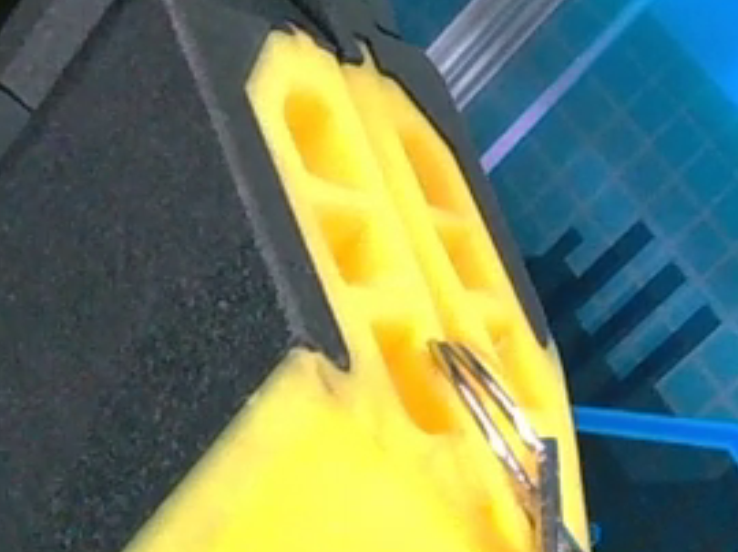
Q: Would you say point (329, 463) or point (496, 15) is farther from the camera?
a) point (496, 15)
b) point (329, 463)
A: a
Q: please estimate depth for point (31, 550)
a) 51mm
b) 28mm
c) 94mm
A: c
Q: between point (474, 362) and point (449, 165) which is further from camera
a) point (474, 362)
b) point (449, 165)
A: b
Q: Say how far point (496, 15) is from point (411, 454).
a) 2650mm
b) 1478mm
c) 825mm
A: c
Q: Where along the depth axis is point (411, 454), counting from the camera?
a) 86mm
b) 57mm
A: a
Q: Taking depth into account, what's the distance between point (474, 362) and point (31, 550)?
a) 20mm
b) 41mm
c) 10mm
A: b
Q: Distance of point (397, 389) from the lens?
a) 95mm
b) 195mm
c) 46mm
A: a
